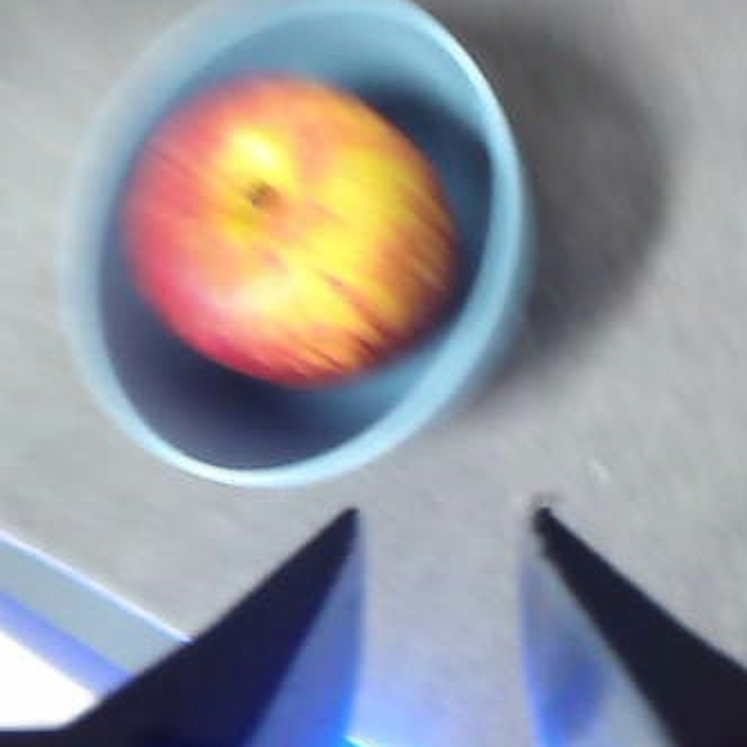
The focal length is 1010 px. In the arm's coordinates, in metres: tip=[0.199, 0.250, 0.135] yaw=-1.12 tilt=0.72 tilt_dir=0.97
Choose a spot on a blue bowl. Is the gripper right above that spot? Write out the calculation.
Blue bowl: pixel (230, 428)
Spot straight below the gripper: (653, 556)
Gap right in the picture ≈ -0.098 m
Gap up in the picture ≈ 0.031 m
Picture right, in the arm's axes = (cos(yaw), sin(yaw)) = (cos(-1.12), sin(-1.12)) = (0.436, -0.900)
Picture up, in the arm's axes = (-sin(yaw), cos(yaw)) = (0.900, 0.436)
Move = gap right × picture right + gap up × picture up = -0.098 × (0.436, -0.900) + 0.031 × (0.900, 0.436) = (-0.015, 0.102) m
Goal = tip + move = (0.199, 0.250) + (-0.015, 0.102) = (0.184, 0.352) m
Distance to move = √((-0.015)² + 0.102²) = 0.103 m
Lined up (within 0.02 m)? 0.103 ≥ 0.02, so no
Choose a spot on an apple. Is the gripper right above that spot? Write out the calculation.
Apple: pixel (289, 228)
Spot straight below the gripper: (653, 556)
Gap right in the picture ≈ -0.066 m
Gap up in the picture ≈ 0.071 m
Picture right, in the arm's axes = (cos(yaw), sin(yaw)) = (cos(-1.12), sin(-1.12)) = (0.436, -0.900)
Picture up, in the arm's axes = (-sin(yaw), cos(yaw)) = (0.900, 0.436)
Move = gap right × picture right + gap up × picture up = -0.066 × (0.436, -0.900) + 0.071 × (0.900, 0.436) = (0.035, 0.090) m
Goal = tip + move = (0.199, 0.250) + (0.035, 0.090) = (0.234, 0.340) m
Distance to move = √(0.035² + 0.090²) = 0.097 m
Lined up (within 0.02 m)? 0.097 ≥ 0.02, so no
